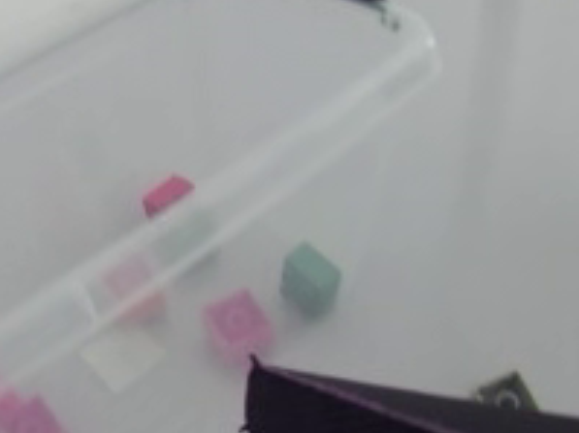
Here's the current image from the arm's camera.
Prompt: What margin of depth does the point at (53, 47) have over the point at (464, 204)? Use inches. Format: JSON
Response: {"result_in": 7.2}

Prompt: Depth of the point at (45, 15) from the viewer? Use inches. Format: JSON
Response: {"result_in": 24.9}

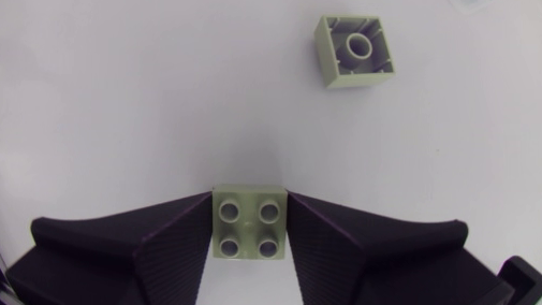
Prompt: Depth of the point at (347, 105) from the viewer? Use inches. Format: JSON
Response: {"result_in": 4.8}

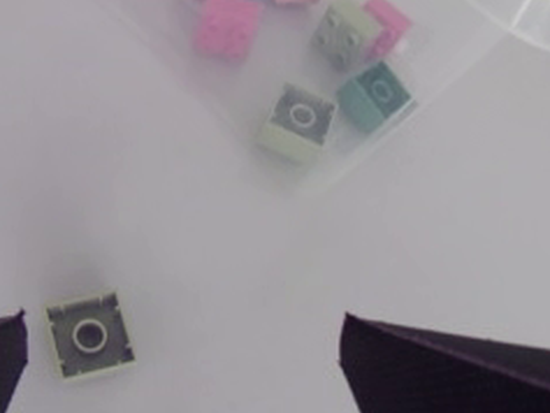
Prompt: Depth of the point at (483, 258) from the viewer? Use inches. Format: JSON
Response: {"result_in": 11.7}

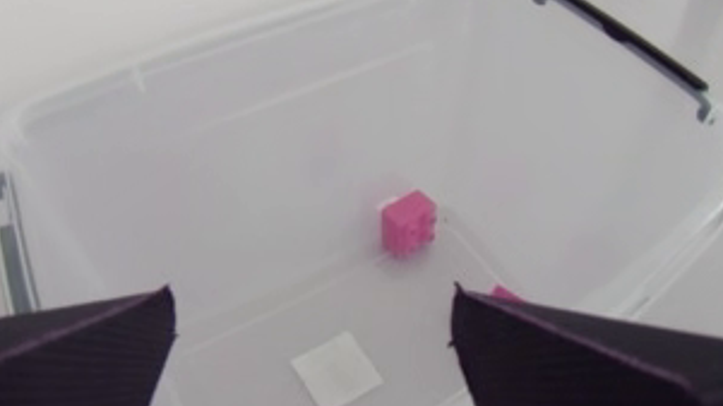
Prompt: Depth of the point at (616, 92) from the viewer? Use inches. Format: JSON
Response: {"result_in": 9.9}

